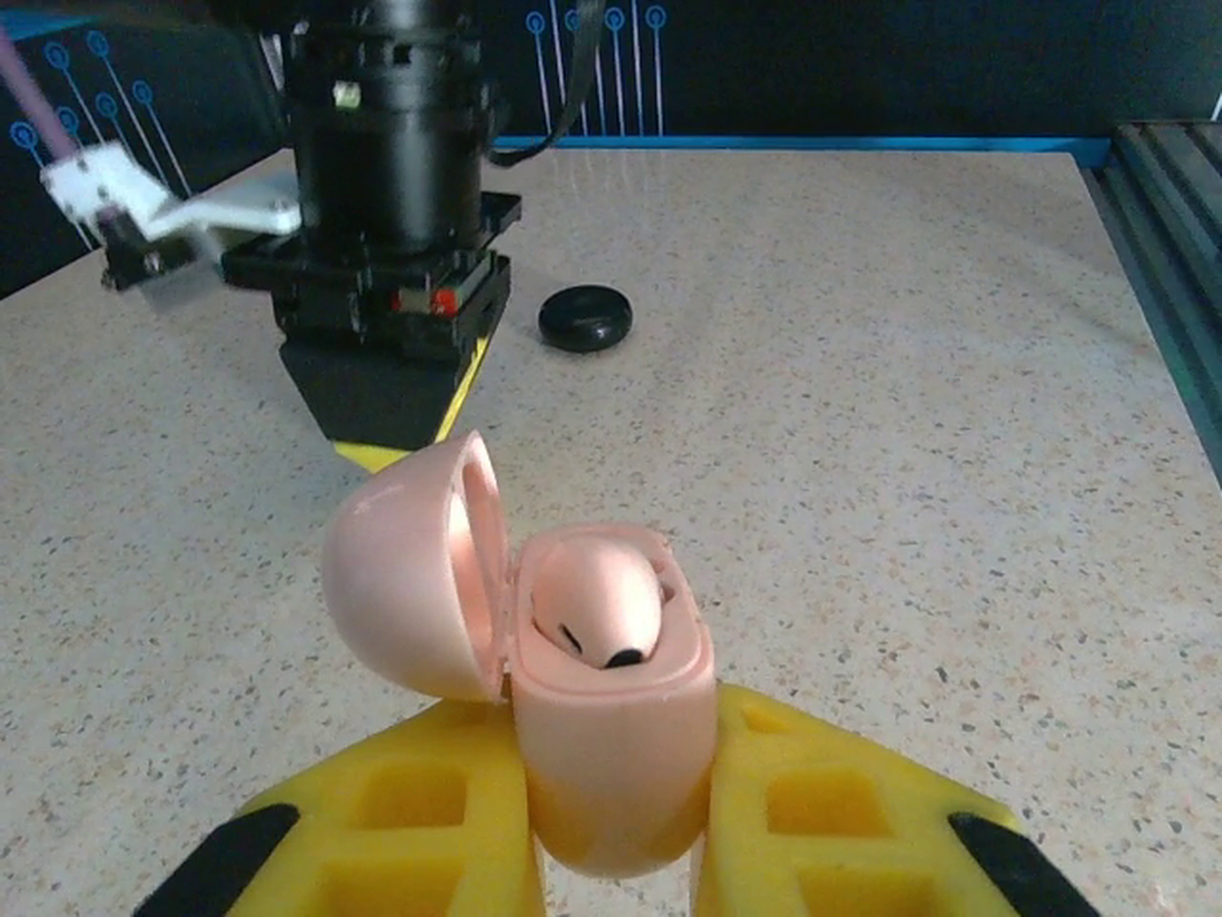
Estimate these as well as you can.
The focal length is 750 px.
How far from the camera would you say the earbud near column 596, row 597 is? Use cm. 6.9 cm.
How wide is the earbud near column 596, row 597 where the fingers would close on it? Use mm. 13 mm.
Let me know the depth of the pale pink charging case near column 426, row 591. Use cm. 6.4 cm.
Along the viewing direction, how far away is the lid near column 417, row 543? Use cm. 6.5 cm.
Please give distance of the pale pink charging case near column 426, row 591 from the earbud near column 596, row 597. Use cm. 1.5 cm.
